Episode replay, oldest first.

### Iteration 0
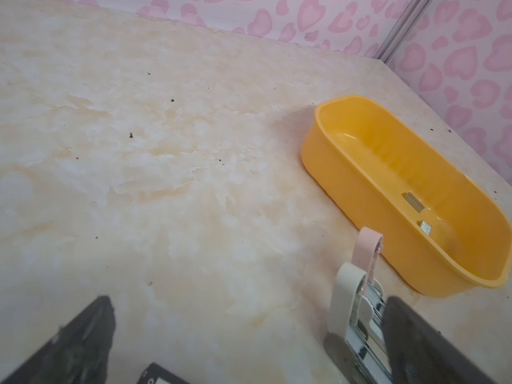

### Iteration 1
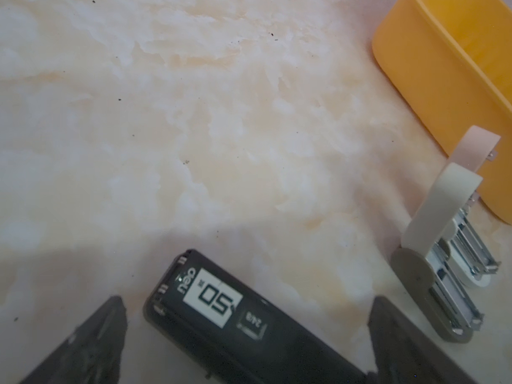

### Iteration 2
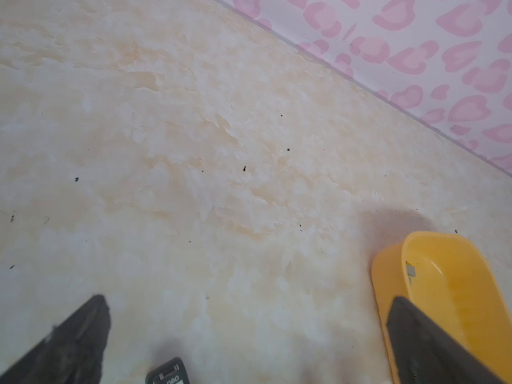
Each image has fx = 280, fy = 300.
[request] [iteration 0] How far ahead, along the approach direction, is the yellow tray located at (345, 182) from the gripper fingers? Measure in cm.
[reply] 20.5
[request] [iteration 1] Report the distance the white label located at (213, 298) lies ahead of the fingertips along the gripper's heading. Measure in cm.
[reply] 1.3
